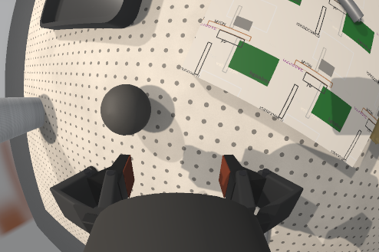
gap fingertips the ball @ (125, 109) ... 5.5 centimeters
the cup @ (11, 117) distance along gripper axis ... 7.1 centimeters
up-down alignment to the cup @ (11, 117), tool frame ... up 1.4 centimeters
